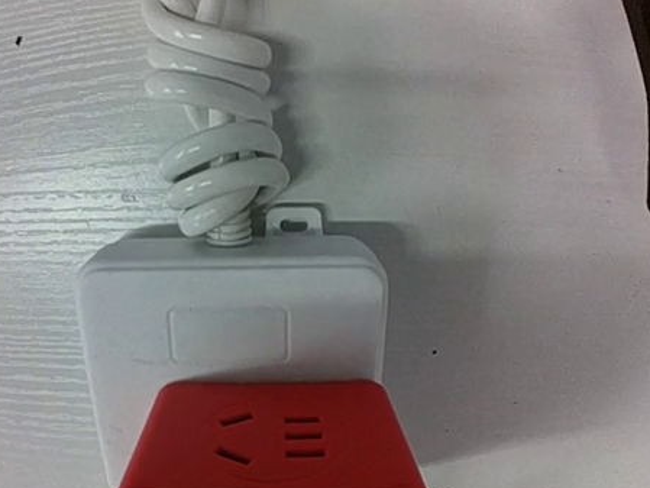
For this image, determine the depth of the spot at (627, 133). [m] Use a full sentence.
Seen from the camera, the spot at (627, 133) lies at a depth of 0.149 m.
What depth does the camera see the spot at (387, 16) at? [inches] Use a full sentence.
In camera coordinates, the spot at (387, 16) has a depth of 5.2 in.
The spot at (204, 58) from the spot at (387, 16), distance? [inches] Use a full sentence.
The straight-line distance between the spot at (204, 58) and the spot at (387, 16) is 2.2 in.
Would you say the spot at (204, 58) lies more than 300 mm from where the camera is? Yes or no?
no
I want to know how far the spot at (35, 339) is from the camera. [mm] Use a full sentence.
Along the camera's viewing axis, the spot at (35, 339) is 140 mm out.
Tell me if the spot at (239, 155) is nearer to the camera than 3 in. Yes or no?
no
